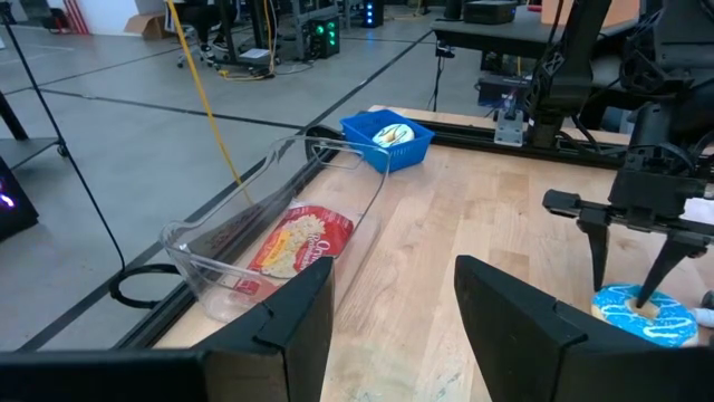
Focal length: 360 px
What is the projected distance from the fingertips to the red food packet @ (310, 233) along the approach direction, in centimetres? 31.8 centimetres
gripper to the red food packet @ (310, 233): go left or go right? left
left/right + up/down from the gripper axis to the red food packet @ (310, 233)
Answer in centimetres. left: 7.3 centimetres; down: 13.4 centimetres
